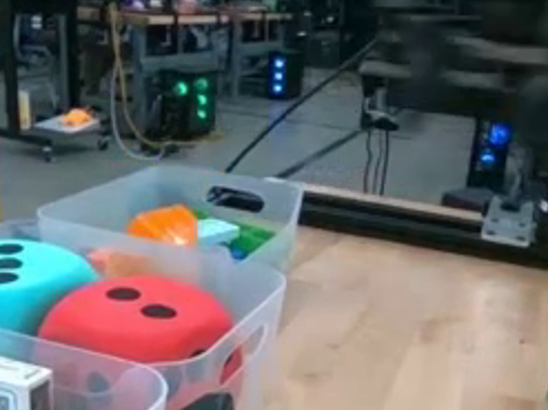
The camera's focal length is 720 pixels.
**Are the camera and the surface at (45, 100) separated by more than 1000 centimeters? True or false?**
false

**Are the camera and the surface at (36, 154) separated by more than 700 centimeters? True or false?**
false

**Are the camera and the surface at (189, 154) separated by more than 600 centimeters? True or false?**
false

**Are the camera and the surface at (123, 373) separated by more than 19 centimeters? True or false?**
true

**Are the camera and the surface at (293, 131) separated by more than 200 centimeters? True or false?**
true

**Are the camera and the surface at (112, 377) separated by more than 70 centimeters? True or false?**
false

